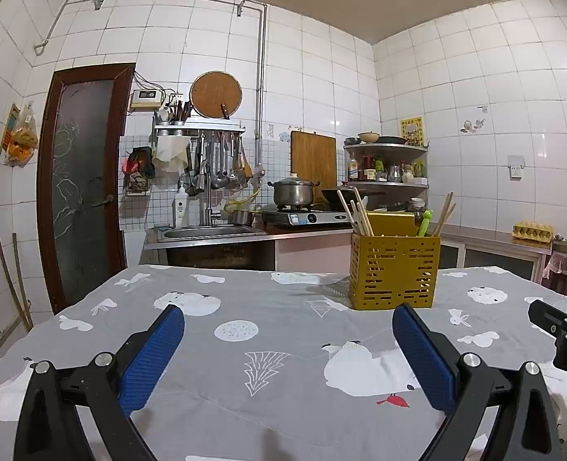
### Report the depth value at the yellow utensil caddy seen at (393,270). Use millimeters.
The camera is 396 mm from the yellow utensil caddy seen at (393,270).

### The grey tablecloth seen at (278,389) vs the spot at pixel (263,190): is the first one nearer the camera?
Yep.

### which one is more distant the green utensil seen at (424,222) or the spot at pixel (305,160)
Looks like the spot at pixel (305,160).

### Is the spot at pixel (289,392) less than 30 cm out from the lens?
Yep.

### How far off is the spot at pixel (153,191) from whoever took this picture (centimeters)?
Around 145.0 cm.

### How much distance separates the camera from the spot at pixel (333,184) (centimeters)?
I'd estimate 206.5 cm.

